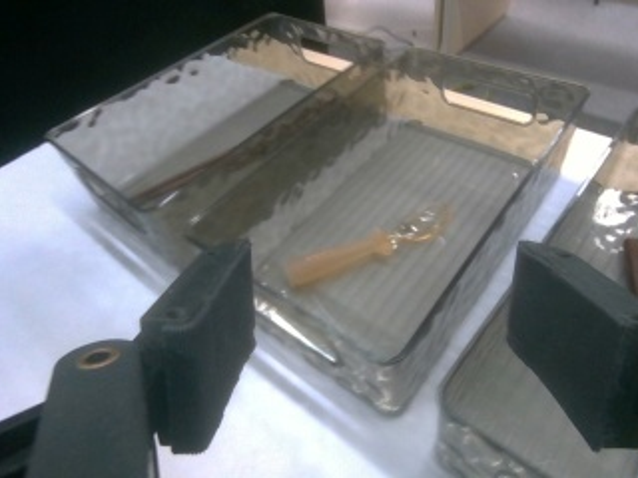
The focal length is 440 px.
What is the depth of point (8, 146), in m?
0.593
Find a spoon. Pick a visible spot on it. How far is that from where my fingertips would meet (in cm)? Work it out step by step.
Where the fingertips would meet: at (376, 264), depth ~ 11.2 cm
Spoon: at (323, 263), depth ~ 31.1 cm
Forward = object depth - fingertip depth = 31.1 - 11.2 = 19.9 cm
Right of the fingertips ~ -2.2 cm
Down from the fingertips ~ 1.1 cm
Straight-line distance = sqrt(forward**2 + right**2 + down**2) = sqrt(19.9**2 + (-2.2)**2 + 1.1**2) = 20.1 cm
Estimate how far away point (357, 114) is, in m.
0.361
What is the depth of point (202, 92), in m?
0.438
